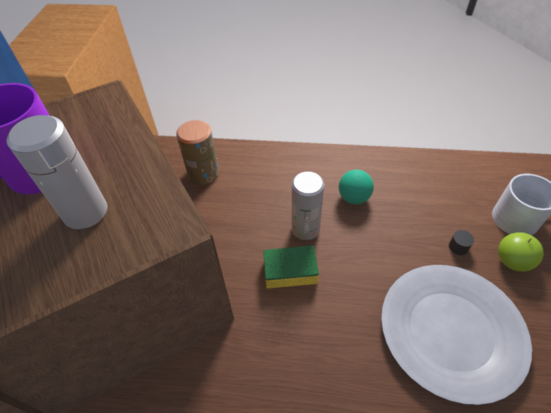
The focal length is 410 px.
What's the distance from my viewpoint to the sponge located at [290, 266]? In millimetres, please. 687 mm
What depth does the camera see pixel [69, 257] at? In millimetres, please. 467 mm
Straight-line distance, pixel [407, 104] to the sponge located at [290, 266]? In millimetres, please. 2079 mm
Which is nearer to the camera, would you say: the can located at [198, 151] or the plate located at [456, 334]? the plate
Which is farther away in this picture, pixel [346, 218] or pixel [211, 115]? pixel [211, 115]
